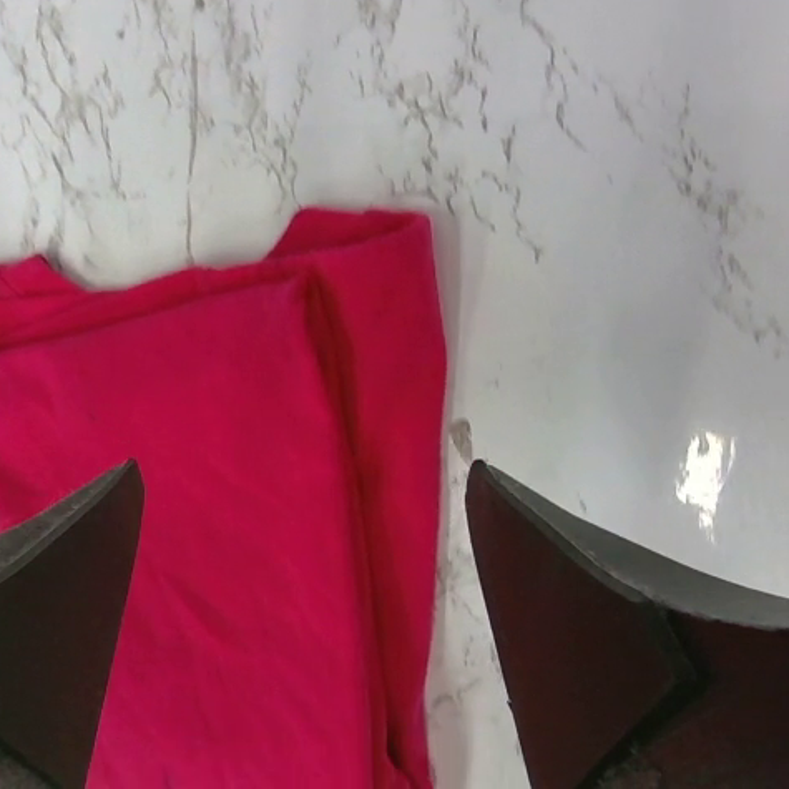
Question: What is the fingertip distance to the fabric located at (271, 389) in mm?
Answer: 65 mm

